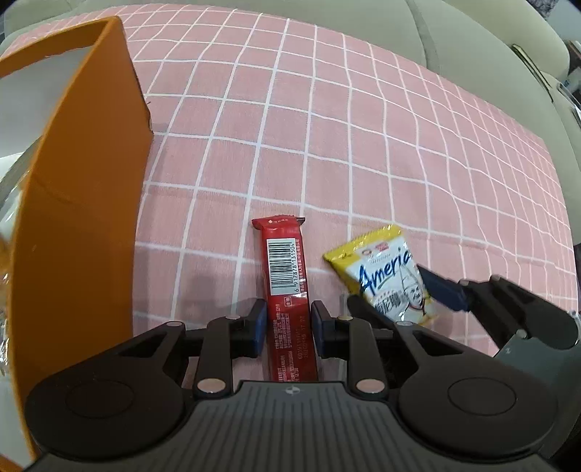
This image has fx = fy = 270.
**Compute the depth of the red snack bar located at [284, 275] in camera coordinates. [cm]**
14.7 cm

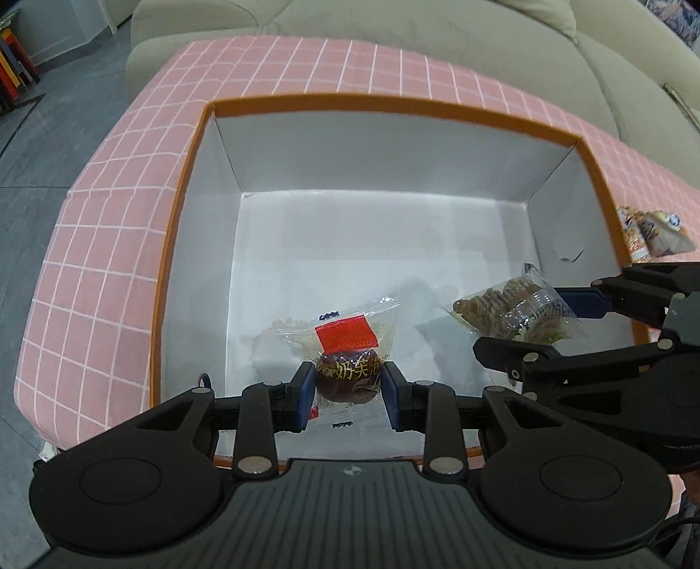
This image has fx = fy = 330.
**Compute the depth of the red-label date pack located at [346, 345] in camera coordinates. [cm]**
14.8 cm

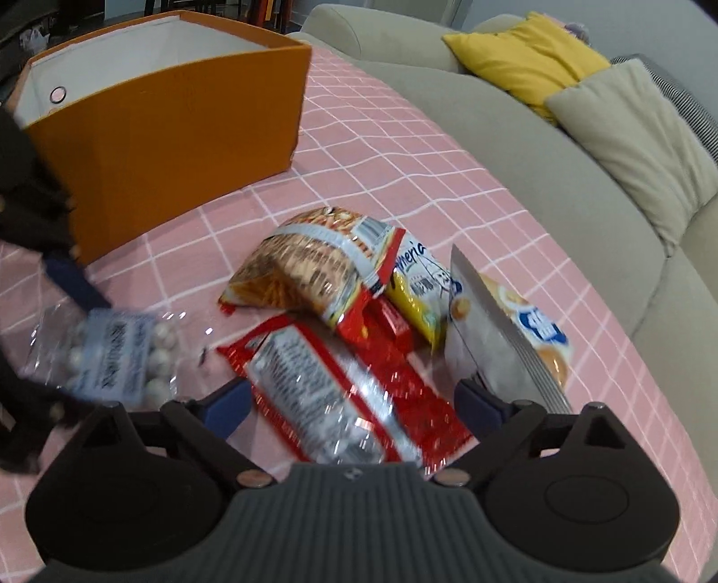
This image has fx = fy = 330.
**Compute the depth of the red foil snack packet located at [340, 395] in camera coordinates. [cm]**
15.1 cm

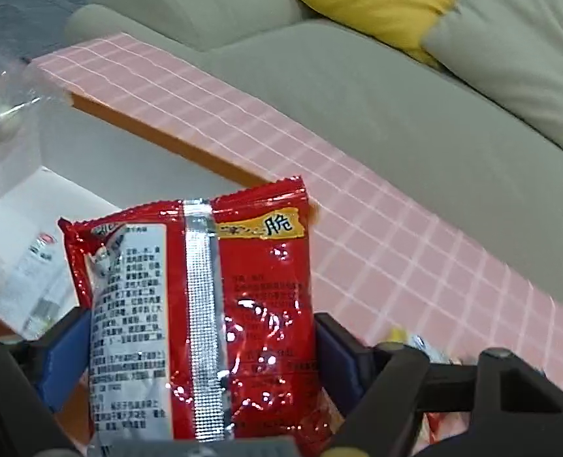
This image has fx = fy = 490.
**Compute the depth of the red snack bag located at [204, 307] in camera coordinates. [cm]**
12.5 cm

